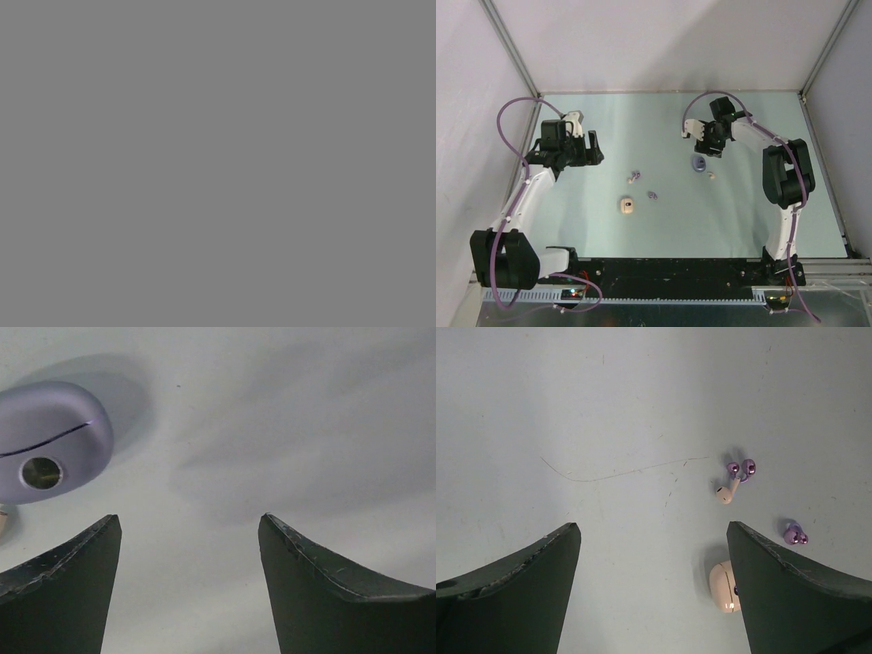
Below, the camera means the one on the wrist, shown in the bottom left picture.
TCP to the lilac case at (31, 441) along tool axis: 1.4cm
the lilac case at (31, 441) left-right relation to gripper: Left
